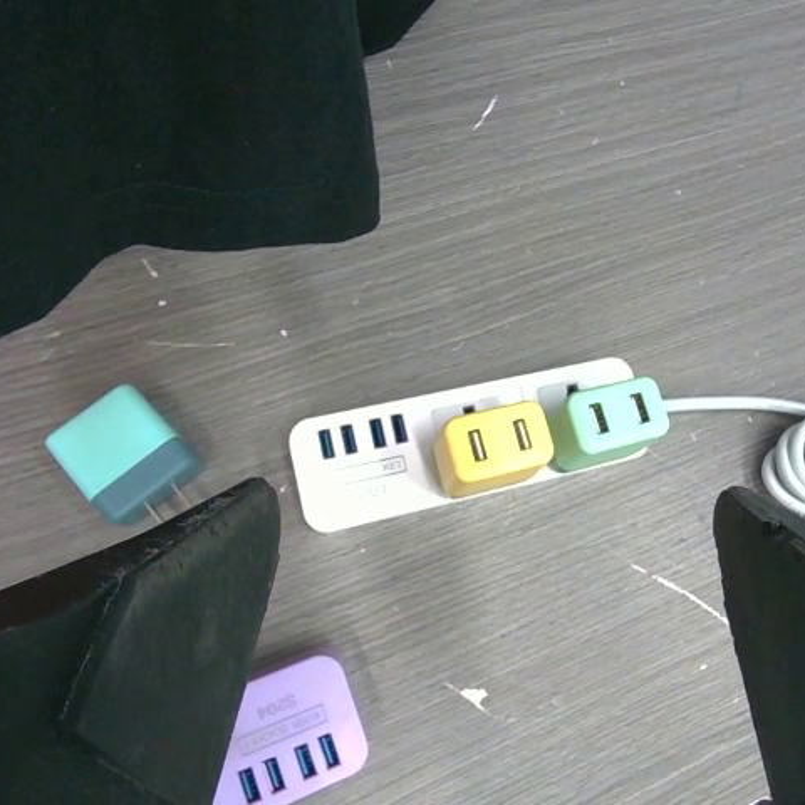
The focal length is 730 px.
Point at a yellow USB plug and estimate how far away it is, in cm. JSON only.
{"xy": [493, 448], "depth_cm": 27.2}
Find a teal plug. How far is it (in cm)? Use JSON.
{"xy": [128, 462], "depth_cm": 29.0}
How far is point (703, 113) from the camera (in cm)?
41.3
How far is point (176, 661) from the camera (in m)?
0.102
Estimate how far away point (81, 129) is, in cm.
12.4
